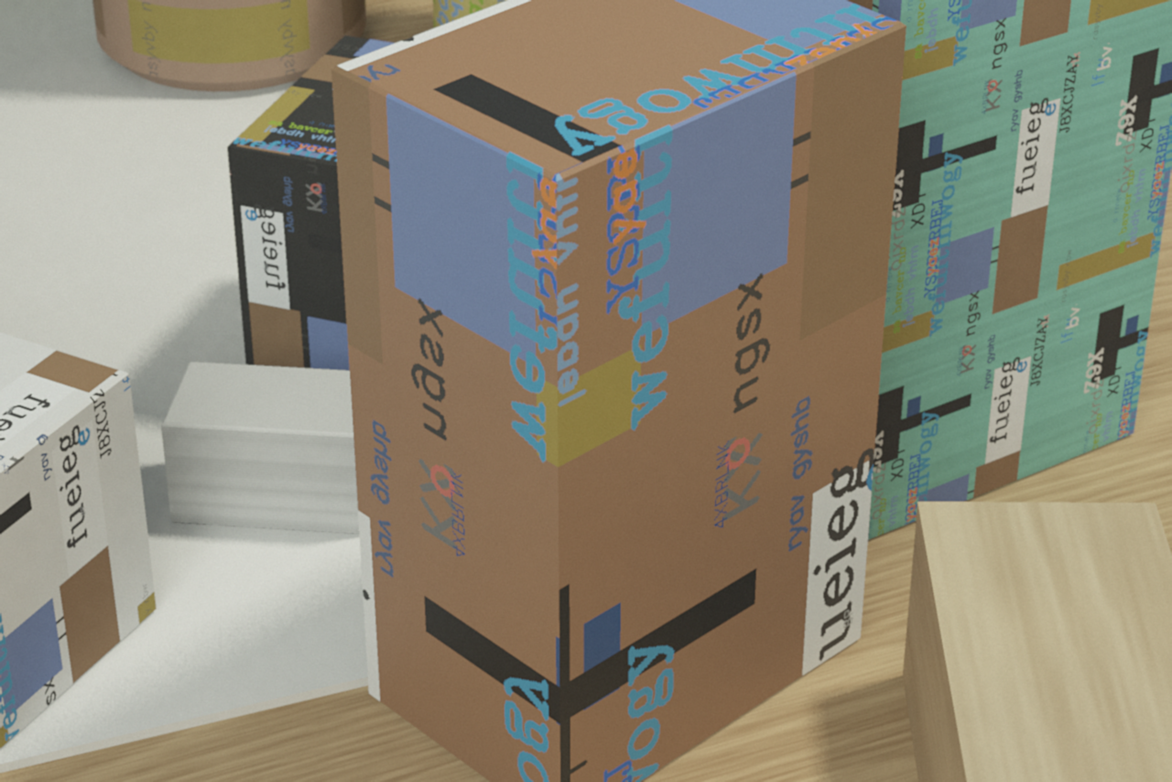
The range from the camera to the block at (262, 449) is 23 inches.
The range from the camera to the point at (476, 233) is 18 inches.
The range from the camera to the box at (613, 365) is 18 inches.
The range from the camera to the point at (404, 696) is 21 inches.
